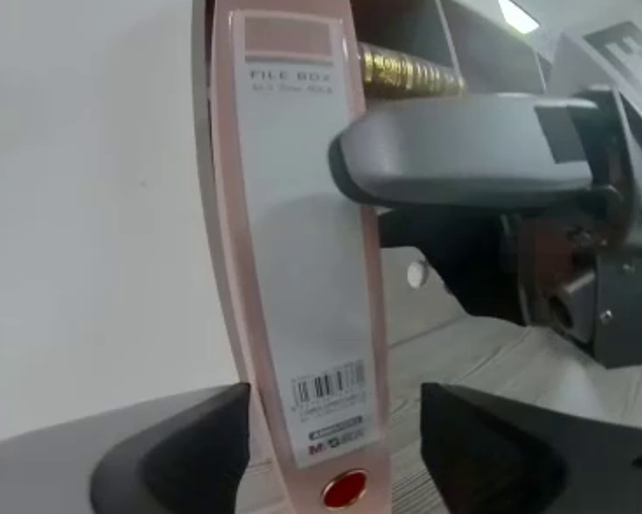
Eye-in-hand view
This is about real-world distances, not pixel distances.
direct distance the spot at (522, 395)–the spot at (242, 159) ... 360mm.
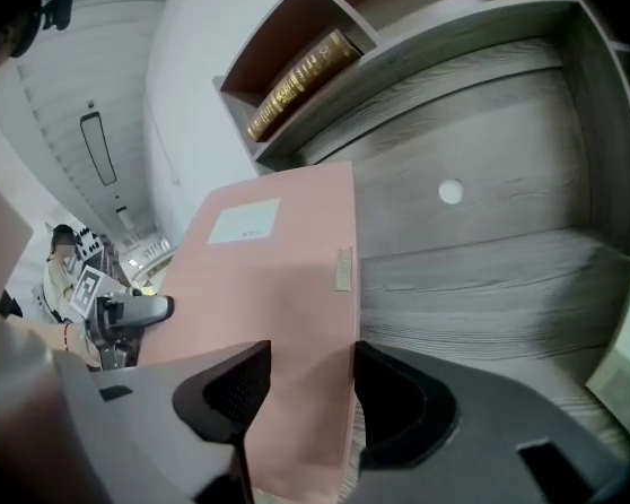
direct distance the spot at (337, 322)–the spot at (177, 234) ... 2547mm.
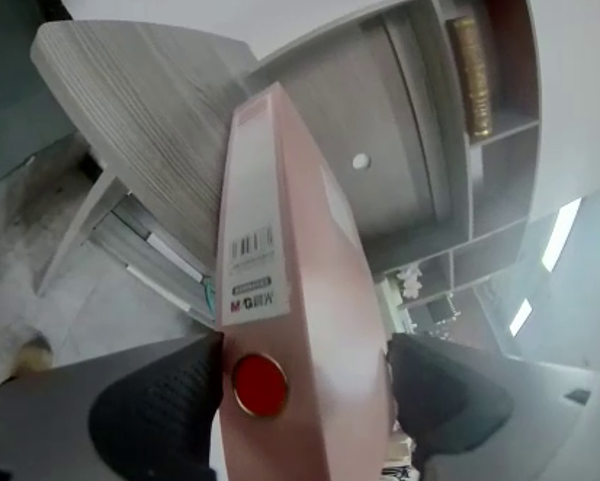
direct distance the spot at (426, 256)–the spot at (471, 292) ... 4750mm.
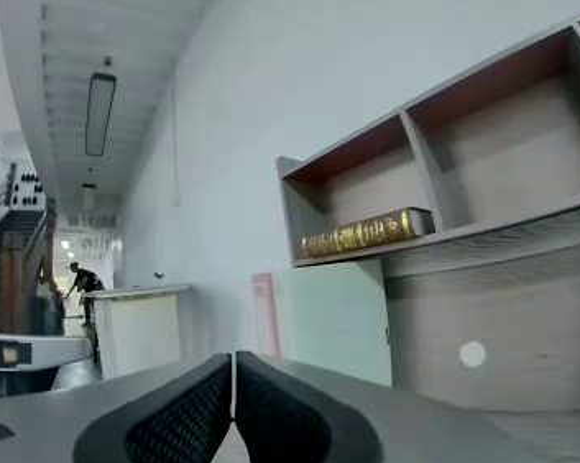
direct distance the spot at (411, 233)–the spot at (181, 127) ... 1633mm.
